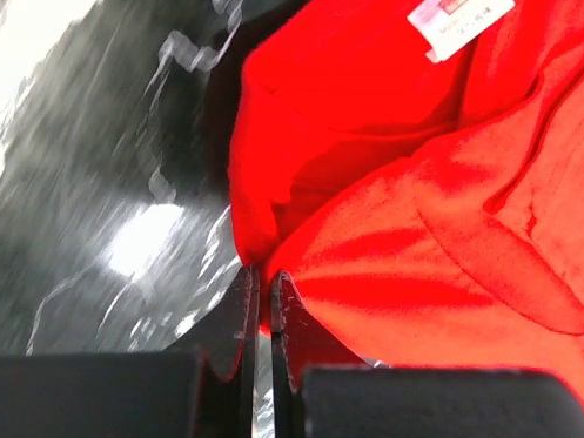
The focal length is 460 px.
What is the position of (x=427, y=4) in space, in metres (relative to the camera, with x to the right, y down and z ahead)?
(0.043, -0.068, 0.147)

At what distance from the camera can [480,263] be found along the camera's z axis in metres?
0.187

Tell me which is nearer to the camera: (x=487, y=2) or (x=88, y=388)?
(x=88, y=388)

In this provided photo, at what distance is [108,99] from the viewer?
14.1cm

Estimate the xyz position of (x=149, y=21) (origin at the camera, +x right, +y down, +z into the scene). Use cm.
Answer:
(-4.2, -5.9, 13.4)

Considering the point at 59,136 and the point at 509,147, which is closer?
the point at 59,136

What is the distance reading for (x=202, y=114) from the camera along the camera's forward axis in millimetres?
152

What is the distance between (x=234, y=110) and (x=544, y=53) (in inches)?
4.36

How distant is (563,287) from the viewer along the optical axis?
0.675 feet

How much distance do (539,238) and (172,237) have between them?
0.488 ft

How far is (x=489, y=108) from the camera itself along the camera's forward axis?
16.5cm

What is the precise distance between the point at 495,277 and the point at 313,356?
0.138m

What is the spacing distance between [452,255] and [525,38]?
8.2 centimetres

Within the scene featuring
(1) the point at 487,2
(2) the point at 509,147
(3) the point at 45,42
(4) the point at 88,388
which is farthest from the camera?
(2) the point at 509,147

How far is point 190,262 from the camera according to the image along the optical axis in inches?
6.97

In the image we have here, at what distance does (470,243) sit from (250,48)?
0.111m

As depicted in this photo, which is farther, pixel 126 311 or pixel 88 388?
pixel 126 311

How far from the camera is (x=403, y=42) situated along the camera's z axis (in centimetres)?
15.1

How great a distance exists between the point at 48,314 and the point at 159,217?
0.058 metres

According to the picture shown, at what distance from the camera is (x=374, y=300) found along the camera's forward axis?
18.2 cm

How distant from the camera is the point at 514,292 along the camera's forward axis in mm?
198

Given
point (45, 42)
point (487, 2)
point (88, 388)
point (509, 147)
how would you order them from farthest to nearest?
point (509, 147)
point (487, 2)
point (45, 42)
point (88, 388)

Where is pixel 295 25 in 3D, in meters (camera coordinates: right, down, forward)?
(0.001, -0.060, 0.142)
